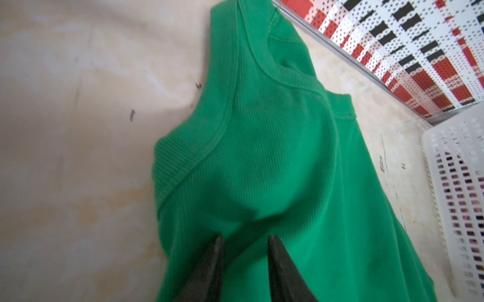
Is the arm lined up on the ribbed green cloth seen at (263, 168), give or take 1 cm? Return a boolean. False
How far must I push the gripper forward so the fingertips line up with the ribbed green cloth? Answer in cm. 3.5
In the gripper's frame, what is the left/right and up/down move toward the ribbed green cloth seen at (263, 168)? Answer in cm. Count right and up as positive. 1.3, 2.6
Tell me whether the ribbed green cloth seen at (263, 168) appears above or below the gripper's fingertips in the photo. Above
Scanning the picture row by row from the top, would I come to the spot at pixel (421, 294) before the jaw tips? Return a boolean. False
